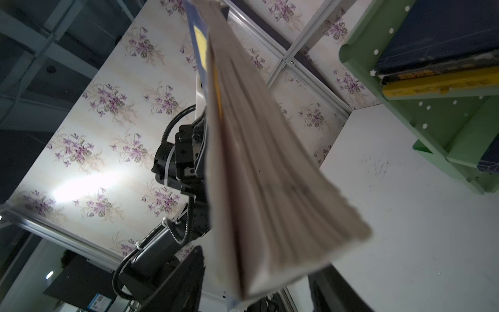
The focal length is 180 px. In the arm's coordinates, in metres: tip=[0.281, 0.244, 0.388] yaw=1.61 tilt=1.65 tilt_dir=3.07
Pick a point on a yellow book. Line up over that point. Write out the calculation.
Yellow book: pixel (423, 83)
Going straight down, the gripper lands: below the image
Error right in the image ≈ 0.173 m
Error up in the image ≈ 0.114 m
Image right, in the arm's axes = (cos(yaw), sin(yaw)) = (cos(1.61), sin(1.61)) = (-0.039, 0.999)
Image up, in the arm's axes = (-sin(yaw), cos(yaw)) = (-0.999, -0.039)
Move = error right × image right + error up × image up = 0.173 × (-0.039, 0.999) + 0.114 × (-0.999, -0.039) = (-0.121, 0.168) m
Target = tip + move = (0.281, 0.244) + (-0.121, 0.168) = (0.160, 0.412) m
Length of the move = √((-0.121)² + 0.168²) = 0.207 m
Lined up already (within 0.02 m)? 0.207 ≥ 0.02, so no
